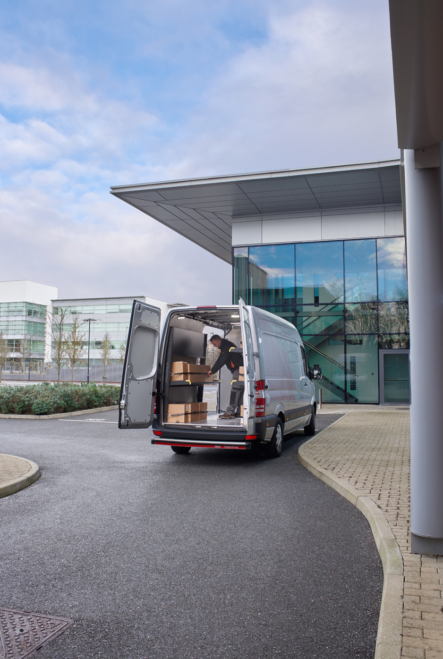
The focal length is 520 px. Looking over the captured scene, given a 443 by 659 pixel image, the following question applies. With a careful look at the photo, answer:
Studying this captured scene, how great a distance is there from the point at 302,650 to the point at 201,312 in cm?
659

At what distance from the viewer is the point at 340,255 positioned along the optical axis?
2141 centimetres

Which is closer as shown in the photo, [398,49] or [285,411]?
[398,49]

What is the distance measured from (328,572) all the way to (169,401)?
5735 mm

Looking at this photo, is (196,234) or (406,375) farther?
(196,234)

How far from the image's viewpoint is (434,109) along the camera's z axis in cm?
358

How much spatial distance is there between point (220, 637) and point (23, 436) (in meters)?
9.50

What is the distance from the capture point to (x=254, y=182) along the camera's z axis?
18.6m

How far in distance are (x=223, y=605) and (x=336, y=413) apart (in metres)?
15.0

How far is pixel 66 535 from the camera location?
4.70 meters

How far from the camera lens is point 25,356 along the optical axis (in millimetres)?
79062

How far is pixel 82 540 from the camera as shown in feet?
14.9

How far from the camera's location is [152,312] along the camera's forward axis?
332 inches

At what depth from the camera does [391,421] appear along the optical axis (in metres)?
14.4

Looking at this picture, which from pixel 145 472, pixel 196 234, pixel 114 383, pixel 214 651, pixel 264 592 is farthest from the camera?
pixel 114 383

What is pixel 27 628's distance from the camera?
2986mm

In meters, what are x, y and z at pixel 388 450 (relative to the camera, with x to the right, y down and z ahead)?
(2.90, 2.09, 9.06)

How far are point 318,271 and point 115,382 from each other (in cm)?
3989

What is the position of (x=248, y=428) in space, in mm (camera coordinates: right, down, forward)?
(403, 1474, 7758)

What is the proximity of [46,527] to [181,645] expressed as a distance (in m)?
2.58

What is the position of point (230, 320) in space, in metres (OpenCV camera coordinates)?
(0.19, -0.19, 10.95)

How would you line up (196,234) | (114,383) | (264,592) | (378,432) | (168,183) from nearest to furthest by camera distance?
(264,592) < (378,432) < (168,183) < (196,234) < (114,383)

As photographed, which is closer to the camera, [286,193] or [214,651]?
[214,651]
